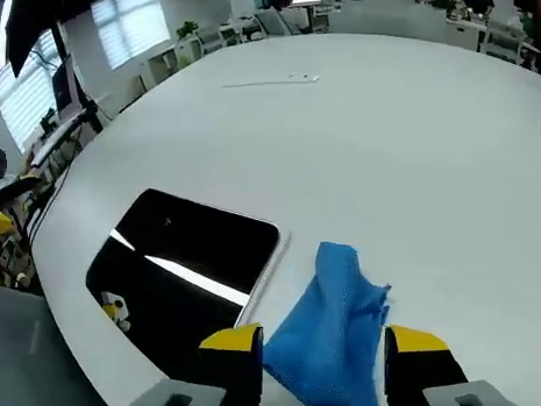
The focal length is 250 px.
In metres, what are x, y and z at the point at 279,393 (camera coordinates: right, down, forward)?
(0.001, 0.120, 0.121)

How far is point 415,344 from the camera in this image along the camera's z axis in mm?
70

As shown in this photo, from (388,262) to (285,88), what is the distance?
38.7 centimetres

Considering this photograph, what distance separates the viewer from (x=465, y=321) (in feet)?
0.37

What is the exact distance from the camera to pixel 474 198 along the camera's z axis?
0.18 m

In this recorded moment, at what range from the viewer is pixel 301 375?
0.12 meters

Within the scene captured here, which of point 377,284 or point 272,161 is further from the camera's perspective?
point 272,161

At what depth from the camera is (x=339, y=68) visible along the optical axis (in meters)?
0.48

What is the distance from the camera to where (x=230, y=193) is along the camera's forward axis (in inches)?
10.15

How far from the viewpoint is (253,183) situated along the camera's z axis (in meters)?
0.26

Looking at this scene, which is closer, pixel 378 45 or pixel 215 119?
pixel 215 119

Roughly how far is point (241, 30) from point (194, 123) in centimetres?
323.5

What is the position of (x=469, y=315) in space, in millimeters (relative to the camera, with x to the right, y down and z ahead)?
(136, 78, 114)

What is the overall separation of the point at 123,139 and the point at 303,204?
514mm

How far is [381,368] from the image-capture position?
0.12 metres

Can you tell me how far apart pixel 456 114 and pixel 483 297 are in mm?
292

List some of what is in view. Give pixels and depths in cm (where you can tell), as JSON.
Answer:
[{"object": "long white strip", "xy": [275, 79], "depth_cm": 48.9}, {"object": "mirror", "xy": [179, 272]}, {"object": "cloth", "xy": [327, 337], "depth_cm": 12.7}]

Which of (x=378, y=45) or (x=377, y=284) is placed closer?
(x=377, y=284)
